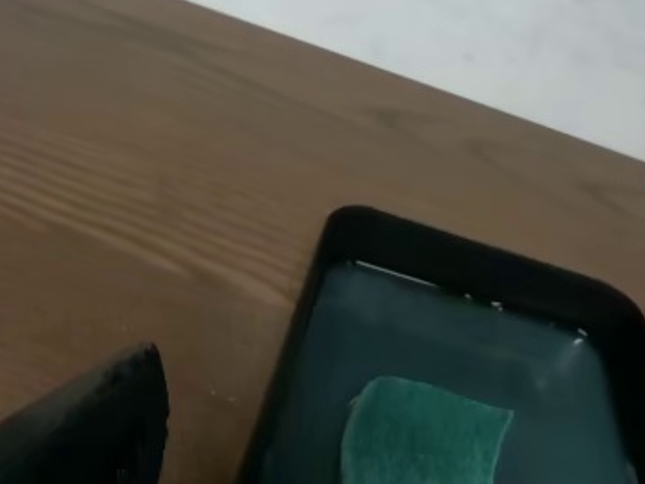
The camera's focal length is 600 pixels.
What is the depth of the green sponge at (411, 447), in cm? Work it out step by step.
Physical span ≈ 6.3 cm
Edge pixels: (345, 430), (493, 469)
Apparent span = √((493 - 345)² + (469 - 430)²) = 153 px
Distance = focal length · physical span / apparent span = 600 · 6.3 / 153 = 24.7 cm
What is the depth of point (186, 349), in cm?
27.9
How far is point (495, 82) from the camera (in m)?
0.61
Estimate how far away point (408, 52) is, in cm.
60.6
